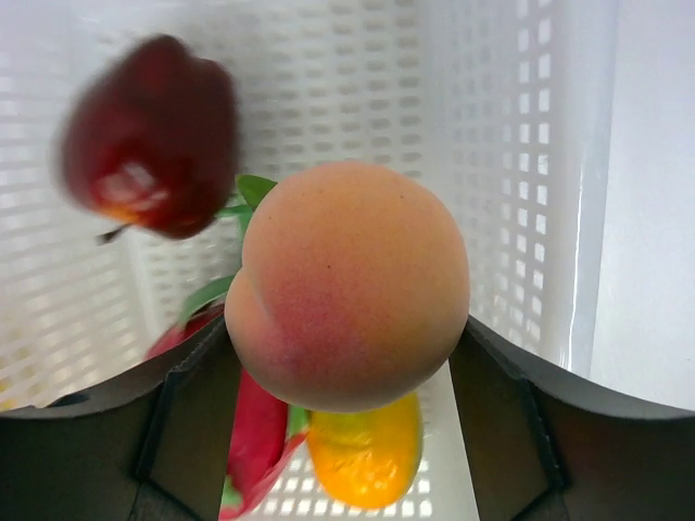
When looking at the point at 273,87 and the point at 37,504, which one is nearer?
the point at 37,504

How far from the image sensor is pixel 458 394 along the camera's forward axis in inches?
5.22

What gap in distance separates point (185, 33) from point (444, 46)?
0.446 ft

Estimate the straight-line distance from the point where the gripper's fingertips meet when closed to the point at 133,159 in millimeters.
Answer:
107

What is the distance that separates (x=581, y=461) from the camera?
6.3 centimetres

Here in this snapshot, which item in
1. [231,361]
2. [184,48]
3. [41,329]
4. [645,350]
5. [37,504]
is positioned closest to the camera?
[37,504]

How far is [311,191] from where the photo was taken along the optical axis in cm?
10.8

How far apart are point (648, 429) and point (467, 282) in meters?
0.070

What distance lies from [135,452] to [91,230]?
0.715ft

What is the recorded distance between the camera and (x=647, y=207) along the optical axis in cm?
22.8

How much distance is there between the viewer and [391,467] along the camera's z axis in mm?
216

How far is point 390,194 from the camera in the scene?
0.109 metres

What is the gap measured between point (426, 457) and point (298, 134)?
0.751 ft

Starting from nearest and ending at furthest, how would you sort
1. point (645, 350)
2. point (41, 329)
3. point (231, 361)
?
point (231, 361), point (41, 329), point (645, 350)

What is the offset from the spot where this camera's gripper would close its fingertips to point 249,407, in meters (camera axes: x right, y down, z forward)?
(-0.046, 0.046, 0.047)

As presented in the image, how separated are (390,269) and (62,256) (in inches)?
8.17

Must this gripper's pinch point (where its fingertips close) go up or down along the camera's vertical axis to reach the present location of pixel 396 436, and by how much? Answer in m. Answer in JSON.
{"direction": "down", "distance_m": 0.067}

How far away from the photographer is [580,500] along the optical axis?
67 millimetres

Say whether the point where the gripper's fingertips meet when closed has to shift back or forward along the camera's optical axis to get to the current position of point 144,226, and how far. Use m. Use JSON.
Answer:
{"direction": "forward", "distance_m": 0.042}

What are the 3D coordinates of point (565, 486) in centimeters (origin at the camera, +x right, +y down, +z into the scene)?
(3.5, 3.6, 6.8)

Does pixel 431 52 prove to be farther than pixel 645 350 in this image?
No

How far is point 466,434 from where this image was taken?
12.5 cm

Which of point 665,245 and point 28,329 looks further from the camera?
point 665,245

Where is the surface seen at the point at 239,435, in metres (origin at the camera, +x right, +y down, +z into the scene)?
(-0.052, 0.078, 0.194)

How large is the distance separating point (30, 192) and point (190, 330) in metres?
0.114

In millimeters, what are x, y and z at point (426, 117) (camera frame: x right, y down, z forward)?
(39, -77, 223)

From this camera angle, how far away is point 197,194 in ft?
0.617
